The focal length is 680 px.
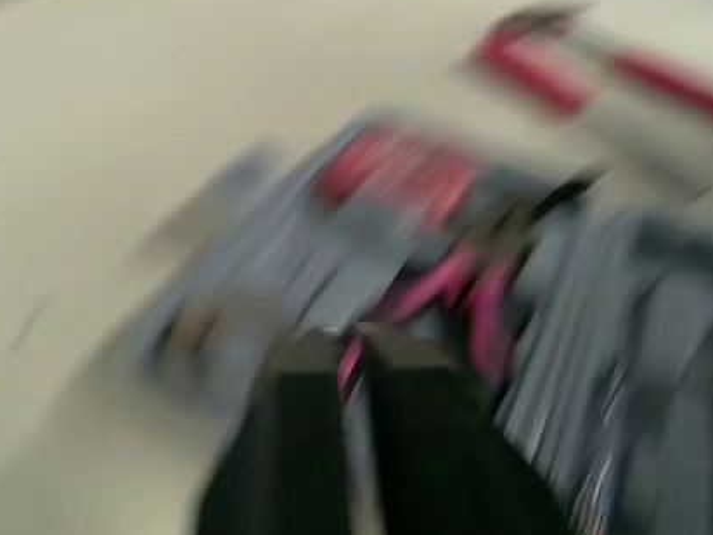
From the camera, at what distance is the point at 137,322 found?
0.23 m

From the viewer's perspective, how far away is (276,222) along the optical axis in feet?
0.89

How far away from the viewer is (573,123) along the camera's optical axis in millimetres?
412

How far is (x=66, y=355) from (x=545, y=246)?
0.616 feet

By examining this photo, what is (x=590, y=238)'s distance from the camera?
294 millimetres

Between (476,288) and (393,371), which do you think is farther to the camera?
(476,288)

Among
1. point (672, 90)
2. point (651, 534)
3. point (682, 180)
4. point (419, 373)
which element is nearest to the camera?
point (419, 373)

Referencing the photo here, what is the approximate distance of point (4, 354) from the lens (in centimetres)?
21.4

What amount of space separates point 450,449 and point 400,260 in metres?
0.20

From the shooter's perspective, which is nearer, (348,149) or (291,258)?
(291,258)

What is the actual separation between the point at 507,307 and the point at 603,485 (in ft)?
0.23

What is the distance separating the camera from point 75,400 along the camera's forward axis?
0.667 ft

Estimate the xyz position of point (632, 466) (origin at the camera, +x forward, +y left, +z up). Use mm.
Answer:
(212, -83, -60)

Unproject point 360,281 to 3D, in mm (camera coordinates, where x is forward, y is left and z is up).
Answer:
(254, -1, -5)

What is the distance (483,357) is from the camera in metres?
0.23

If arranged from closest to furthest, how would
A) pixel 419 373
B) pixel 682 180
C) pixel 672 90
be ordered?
pixel 419 373
pixel 682 180
pixel 672 90

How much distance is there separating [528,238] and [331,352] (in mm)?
216

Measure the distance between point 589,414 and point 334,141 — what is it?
173mm

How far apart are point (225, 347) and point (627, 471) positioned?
127 millimetres

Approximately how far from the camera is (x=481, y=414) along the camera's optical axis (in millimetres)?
73

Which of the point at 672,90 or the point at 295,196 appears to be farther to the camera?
the point at 672,90

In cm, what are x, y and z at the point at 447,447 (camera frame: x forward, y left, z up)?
(6.9, -0.9, -1.8)

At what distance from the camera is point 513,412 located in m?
0.21
